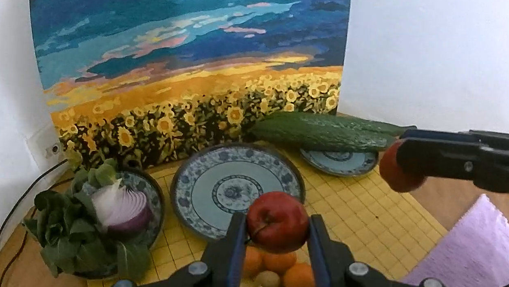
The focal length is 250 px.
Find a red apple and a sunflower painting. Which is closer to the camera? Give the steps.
Red apple: at (277, 218), depth: about 10.8 cm
Sunflower painting: at (182, 20), depth: about 27.0 cm
Depths: 10.8 < 27.0
Closer: red apple
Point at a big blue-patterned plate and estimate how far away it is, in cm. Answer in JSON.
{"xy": [218, 183], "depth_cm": 34.1}
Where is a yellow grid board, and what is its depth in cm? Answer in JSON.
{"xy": [388, 231], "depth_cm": 30.5}
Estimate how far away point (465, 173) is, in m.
0.095
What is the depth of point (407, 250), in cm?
28.2
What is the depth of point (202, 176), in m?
0.345
